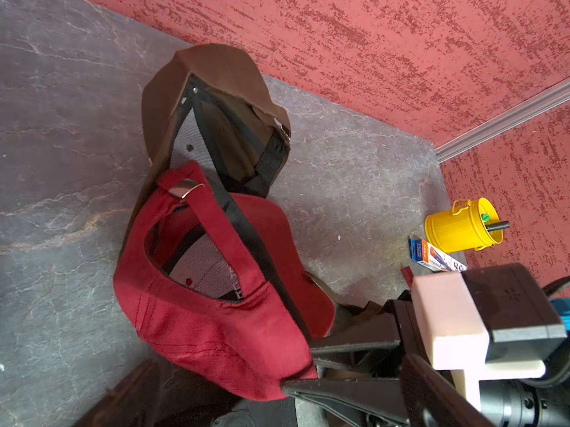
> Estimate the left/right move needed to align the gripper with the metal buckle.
6.8 centimeters left.
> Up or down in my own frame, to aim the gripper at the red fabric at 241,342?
Down.
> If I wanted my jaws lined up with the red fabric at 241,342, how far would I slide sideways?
2.5 centimeters left.
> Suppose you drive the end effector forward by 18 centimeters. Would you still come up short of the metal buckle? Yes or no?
No.
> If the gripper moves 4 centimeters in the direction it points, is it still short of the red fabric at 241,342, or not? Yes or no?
Yes.
